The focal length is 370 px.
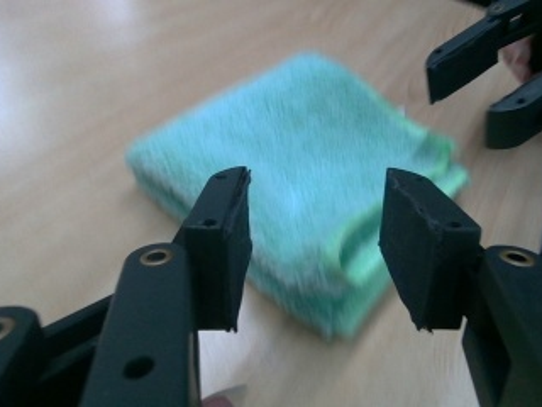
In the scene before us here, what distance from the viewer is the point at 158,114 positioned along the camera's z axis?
0.22 m

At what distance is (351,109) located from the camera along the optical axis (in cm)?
20.4

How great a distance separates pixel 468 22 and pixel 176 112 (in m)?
0.32

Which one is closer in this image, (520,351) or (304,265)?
(520,351)

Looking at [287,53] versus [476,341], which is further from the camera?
[287,53]

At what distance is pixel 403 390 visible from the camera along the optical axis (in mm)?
134

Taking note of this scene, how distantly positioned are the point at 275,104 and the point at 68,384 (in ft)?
0.53

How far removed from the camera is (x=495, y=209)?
196 millimetres

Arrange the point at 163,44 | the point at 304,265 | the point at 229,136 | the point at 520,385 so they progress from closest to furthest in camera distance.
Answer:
the point at 520,385
the point at 304,265
the point at 229,136
the point at 163,44

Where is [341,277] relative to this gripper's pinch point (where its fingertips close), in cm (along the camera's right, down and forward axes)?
(1.5, 3.2, 2.6)

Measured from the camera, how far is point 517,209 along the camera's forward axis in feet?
0.65

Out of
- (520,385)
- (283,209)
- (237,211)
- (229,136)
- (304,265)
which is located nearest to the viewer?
(520,385)

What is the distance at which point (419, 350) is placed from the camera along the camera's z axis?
0.14 metres

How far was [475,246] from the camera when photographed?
0.07 metres

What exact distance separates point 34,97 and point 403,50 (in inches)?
10.81

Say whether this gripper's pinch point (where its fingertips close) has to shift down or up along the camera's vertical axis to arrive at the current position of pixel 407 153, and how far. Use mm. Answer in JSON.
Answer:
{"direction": "up", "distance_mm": 23}

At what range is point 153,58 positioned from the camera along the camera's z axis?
0.26 m

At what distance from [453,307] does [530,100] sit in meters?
0.10

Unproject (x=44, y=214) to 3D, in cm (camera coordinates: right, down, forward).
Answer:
(-10.2, 0.5, 17.1)

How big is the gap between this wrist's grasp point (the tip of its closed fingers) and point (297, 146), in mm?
85

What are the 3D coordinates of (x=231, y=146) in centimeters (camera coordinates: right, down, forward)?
(-1.9, -2.8, 18.1)

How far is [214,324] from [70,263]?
0.10 m

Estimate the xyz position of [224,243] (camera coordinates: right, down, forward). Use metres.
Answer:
(-0.010, 0.008, 0.078)

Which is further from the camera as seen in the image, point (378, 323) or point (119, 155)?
point (119, 155)

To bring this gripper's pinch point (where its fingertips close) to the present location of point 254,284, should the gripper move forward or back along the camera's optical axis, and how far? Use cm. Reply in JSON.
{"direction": "forward", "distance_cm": 5.0}

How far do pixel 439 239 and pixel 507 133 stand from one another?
10.1 cm

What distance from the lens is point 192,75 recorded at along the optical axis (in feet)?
0.83
